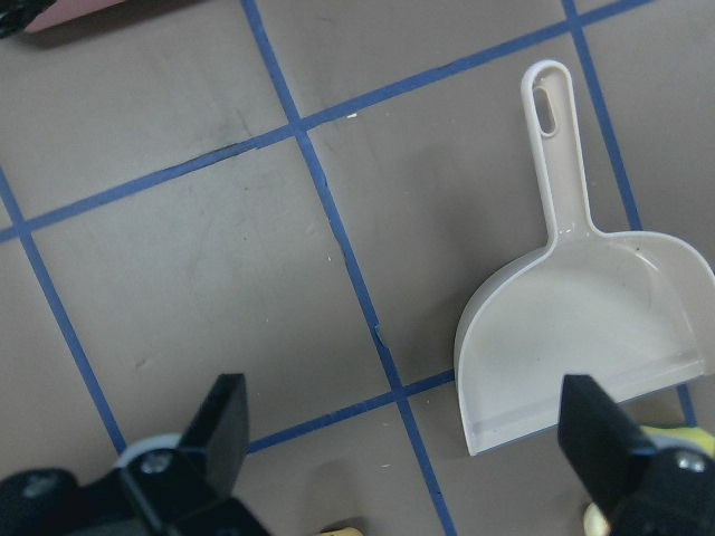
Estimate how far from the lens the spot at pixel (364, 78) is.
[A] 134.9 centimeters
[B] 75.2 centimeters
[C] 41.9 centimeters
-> C
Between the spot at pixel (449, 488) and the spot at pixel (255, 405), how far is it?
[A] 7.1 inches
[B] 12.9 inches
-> A
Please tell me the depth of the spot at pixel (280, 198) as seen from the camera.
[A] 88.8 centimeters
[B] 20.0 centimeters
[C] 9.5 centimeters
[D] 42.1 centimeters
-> D
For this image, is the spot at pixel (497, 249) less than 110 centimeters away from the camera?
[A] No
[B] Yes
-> B
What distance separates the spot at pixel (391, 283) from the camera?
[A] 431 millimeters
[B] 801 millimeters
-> A
